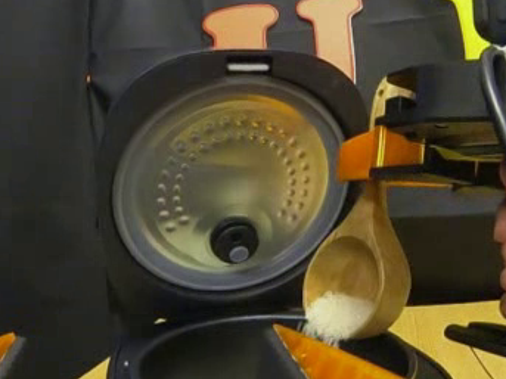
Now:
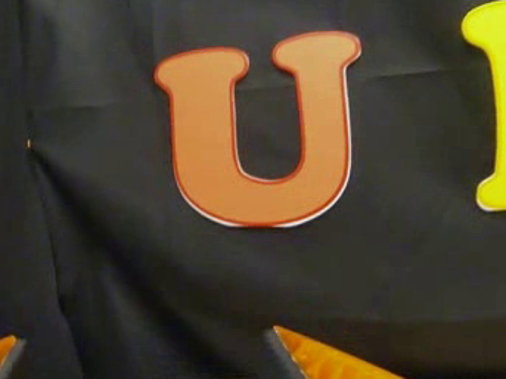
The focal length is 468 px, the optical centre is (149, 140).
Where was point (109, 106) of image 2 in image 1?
[163, 48]
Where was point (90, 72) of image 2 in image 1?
[147, 24]
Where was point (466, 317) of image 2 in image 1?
[457, 217]
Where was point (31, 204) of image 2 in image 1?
[80, 133]
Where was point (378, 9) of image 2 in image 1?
out of view
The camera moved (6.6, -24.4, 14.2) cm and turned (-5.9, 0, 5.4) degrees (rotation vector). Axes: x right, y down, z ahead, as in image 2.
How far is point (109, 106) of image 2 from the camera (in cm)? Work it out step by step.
In image 1: (163, 48)
Lens distortion: too large to triangulate
Estimated depth ~ 77.9 cm
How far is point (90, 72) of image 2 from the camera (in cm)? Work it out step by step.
In image 1: (147, 24)
Lens distortion: too large to triangulate
Estimated depth ~ 79.4 cm
